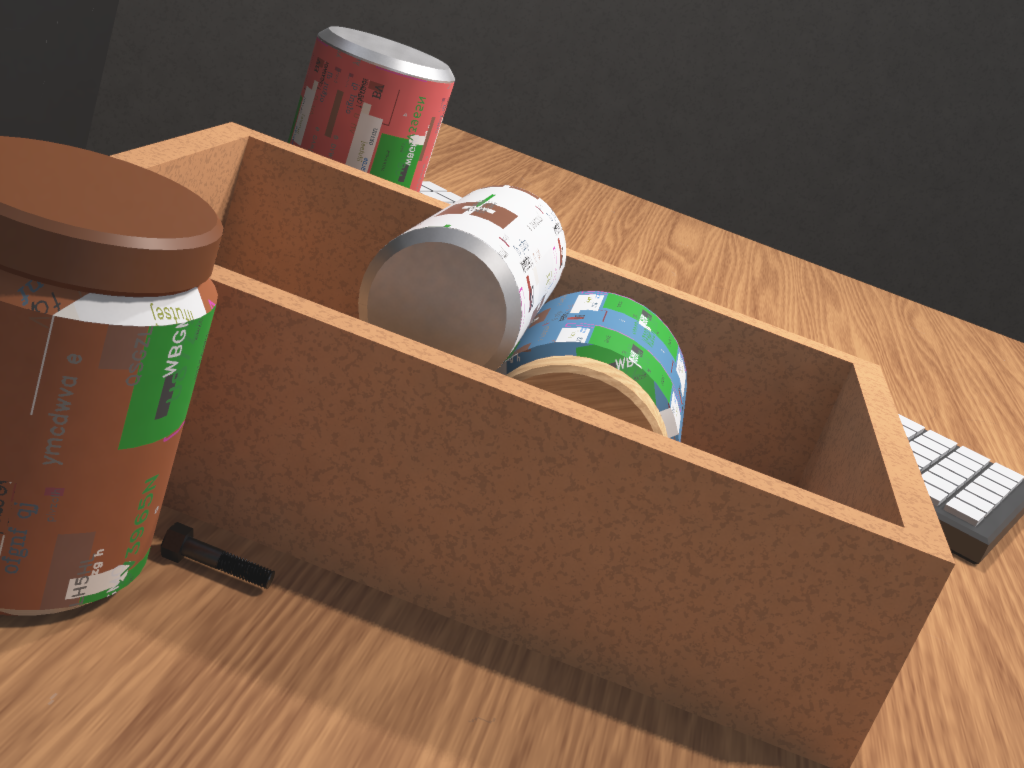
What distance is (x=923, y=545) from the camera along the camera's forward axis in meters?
0.37

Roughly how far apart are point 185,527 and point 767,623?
0.17m

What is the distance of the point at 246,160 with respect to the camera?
558 mm

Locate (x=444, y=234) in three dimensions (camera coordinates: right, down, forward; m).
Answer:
(-0.021, -0.047, 0.404)

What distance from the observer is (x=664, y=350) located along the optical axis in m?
0.48

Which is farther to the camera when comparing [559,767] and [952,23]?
[952,23]

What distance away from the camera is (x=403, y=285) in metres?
0.41

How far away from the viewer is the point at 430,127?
596 mm

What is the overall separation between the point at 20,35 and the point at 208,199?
65.6cm

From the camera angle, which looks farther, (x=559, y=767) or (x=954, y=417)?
(x=954, y=417)

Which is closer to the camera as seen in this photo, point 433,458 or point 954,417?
point 433,458

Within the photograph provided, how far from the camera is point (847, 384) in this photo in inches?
21.10

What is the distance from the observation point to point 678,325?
0.55 m

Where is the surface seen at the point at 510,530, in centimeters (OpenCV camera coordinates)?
(0.0, 4.3, 38.3)

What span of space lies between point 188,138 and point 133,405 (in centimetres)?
23.2

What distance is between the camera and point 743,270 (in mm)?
1027

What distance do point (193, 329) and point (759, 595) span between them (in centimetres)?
17.8
